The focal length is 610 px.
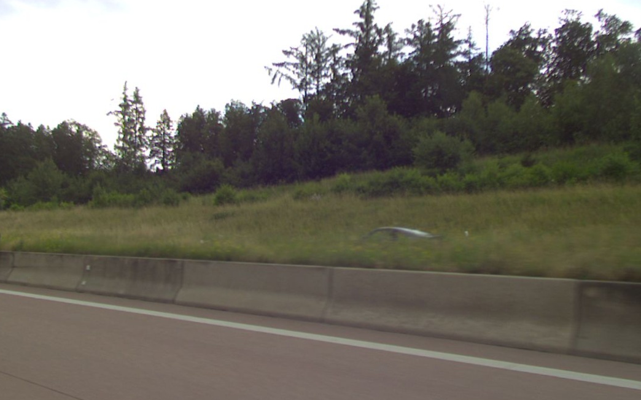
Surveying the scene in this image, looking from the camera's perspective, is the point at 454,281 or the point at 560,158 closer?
the point at 454,281

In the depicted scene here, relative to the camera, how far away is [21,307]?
1113cm

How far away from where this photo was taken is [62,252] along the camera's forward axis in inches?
572

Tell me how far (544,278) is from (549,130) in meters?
51.5

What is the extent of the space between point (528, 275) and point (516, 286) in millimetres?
262

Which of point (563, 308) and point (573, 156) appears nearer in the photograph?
point (563, 308)

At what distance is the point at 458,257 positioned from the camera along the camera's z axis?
8.59m

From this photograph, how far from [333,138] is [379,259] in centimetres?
6573

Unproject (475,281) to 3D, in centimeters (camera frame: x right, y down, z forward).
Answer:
(194, 100, 784)

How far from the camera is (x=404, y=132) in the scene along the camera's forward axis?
71.3 m

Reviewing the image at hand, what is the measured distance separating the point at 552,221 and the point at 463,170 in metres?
17.6

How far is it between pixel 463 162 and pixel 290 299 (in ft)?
140

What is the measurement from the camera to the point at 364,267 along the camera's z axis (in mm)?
9173

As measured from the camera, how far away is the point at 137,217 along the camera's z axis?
59229 millimetres

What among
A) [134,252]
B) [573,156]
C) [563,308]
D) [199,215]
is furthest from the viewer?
[199,215]

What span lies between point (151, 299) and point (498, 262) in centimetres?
664

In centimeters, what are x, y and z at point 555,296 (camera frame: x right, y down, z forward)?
(271, 108, 726)

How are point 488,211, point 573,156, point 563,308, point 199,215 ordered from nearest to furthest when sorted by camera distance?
point 563,308 < point 488,211 < point 573,156 < point 199,215

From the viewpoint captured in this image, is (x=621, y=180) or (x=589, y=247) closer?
(x=589, y=247)

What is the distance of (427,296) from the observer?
324 inches

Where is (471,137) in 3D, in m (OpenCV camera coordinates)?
(14.46, -5.88, 60.67)

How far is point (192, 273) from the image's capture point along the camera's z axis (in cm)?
1119

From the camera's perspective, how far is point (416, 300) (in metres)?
8.28
